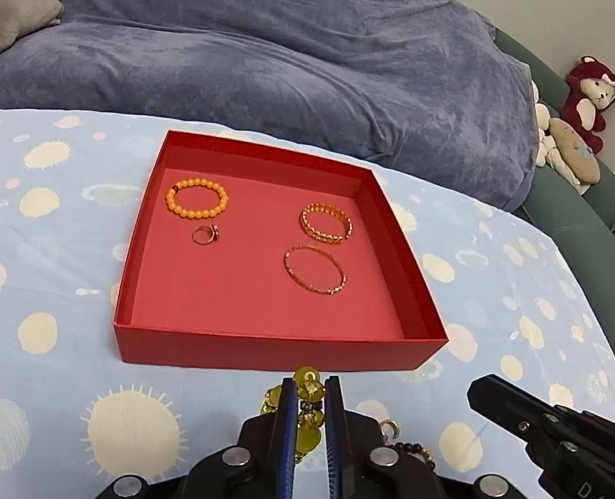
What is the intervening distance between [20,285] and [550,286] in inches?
28.15

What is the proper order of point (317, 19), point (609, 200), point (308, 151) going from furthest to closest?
1. point (609, 200)
2. point (317, 19)
3. point (308, 151)

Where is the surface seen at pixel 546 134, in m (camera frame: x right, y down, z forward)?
(1.306, -0.682, 1.579)

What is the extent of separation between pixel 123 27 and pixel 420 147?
1045mm

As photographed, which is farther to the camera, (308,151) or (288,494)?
(308,151)

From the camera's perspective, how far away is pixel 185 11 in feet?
3.203

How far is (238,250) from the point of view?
32.4 centimetres

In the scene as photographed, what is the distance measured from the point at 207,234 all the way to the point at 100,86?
0.697 metres

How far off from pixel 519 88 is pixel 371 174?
4.280 ft

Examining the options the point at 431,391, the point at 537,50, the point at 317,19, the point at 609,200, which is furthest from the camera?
the point at 537,50

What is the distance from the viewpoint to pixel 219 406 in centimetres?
21.7

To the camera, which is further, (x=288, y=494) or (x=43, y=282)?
(x=43, y=282)

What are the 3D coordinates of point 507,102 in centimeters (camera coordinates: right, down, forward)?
(80.0, -62.3, 120.1)

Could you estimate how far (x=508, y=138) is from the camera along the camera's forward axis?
3.850ft

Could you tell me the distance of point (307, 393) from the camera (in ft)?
0.392

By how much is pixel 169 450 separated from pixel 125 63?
0.896 m

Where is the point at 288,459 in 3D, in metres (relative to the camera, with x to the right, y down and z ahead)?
(-0.005, 0.049, 0.074)

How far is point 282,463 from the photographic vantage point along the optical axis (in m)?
0.070

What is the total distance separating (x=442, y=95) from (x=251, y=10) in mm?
734

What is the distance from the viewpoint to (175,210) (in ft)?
1.070

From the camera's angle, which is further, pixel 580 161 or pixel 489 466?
pixel 580 161

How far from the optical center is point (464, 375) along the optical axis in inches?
12.09

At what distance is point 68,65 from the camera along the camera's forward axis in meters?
0.669
